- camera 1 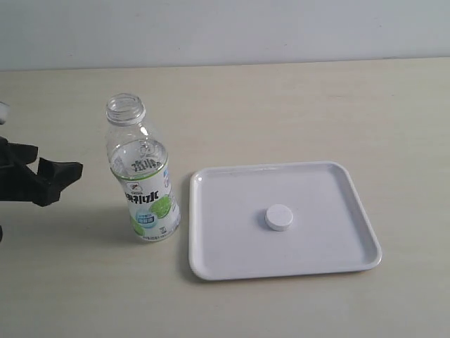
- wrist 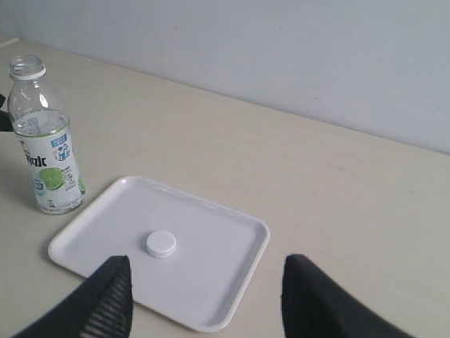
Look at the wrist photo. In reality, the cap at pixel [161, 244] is 43mm wide.
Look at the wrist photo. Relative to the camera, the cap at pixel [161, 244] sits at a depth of 527mm.
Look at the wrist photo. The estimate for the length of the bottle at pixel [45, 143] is 222mm.
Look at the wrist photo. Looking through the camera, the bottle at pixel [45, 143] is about 488mm away.
